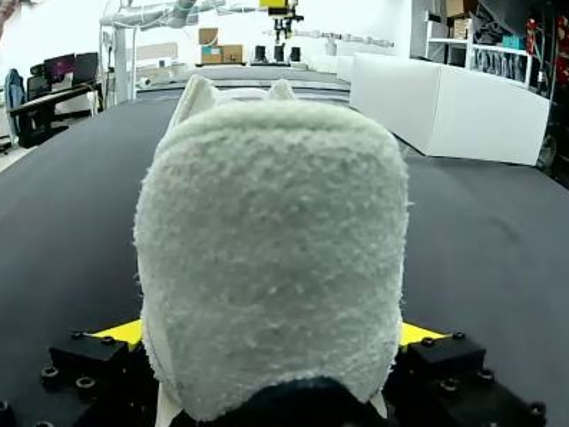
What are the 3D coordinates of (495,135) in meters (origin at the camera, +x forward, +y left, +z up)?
(0.404, -0.356, 0.129)

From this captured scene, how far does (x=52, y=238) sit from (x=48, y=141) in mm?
409

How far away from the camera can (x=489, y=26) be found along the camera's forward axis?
2.400 m

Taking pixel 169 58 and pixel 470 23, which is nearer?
pixel 470 23

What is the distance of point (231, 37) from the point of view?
3.703 meters

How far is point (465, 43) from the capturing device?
3085 mm

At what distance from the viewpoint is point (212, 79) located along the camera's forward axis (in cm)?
132.4

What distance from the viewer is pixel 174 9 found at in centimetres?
127.4

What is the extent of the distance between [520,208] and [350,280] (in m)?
0.355

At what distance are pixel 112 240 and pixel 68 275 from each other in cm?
4.8

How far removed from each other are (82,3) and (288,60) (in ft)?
12.133

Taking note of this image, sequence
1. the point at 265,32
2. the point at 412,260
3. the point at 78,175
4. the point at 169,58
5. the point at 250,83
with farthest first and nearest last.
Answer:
the point at 169,58
the point at 265,32
the point at 250,83
the point at 78,175
the point at 412,260

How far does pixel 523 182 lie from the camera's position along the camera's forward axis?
364mm

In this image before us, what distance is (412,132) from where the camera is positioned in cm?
44.6

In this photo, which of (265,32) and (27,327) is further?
(265,32)

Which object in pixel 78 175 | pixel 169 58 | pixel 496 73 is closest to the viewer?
pixel 78 175

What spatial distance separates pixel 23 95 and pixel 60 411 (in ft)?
10.663

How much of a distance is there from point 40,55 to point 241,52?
3.537 meters

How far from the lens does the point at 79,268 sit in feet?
0.558

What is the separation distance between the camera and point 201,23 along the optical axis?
11.429 ft

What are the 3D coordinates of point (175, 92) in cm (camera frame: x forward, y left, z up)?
(104.7, 41.9, 47.1)

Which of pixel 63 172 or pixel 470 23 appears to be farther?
pixel 470 23

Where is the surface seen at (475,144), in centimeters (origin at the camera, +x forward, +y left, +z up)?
(41.0, -31.1, 11.1)
